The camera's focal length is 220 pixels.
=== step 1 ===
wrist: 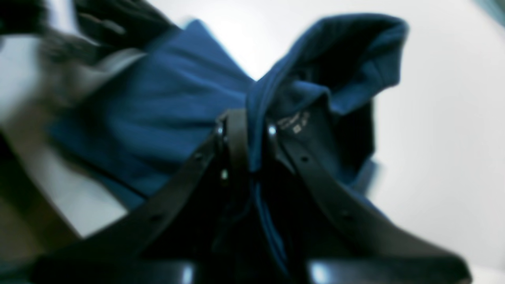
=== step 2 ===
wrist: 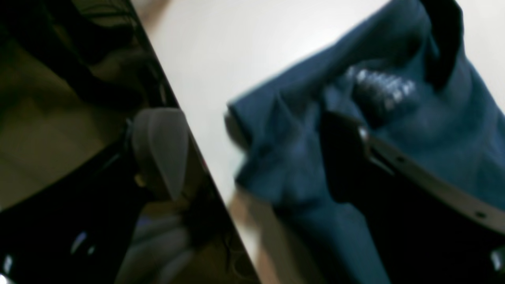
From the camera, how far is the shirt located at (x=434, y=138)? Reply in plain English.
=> That's 17.5cm.
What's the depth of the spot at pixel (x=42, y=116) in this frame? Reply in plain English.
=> Depth: 101.2cm.
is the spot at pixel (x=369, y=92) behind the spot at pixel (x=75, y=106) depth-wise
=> no
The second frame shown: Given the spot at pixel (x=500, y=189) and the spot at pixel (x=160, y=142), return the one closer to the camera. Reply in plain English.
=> I'd say the spot at pixel (x=160, y=142).
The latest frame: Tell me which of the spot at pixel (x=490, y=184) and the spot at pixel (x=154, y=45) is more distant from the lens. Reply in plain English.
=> That's the spot at pixel (x=154, y=45).
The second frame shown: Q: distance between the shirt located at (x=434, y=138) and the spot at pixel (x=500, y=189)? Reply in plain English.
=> Just about 6.2cm.
